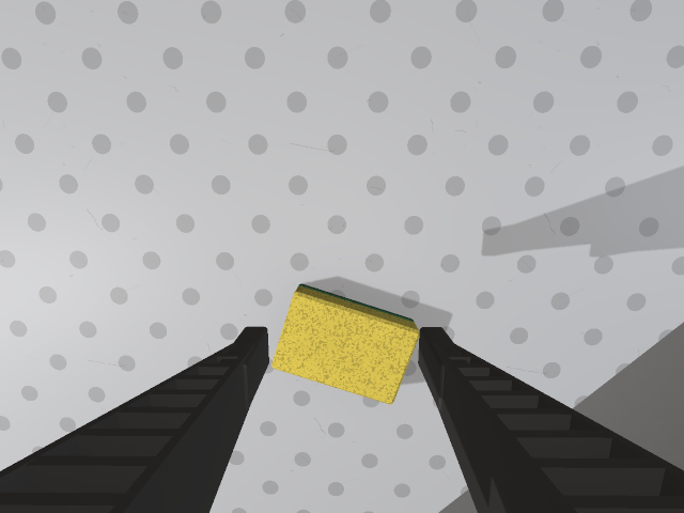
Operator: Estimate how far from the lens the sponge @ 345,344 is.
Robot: 21.6 cm
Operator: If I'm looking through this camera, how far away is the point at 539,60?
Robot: 20.6 cm
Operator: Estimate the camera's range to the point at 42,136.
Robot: 22.1 cm
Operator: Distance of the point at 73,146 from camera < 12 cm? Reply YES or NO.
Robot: NO
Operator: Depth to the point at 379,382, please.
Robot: 22.0 cm
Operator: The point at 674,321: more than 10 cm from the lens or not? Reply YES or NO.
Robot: YES
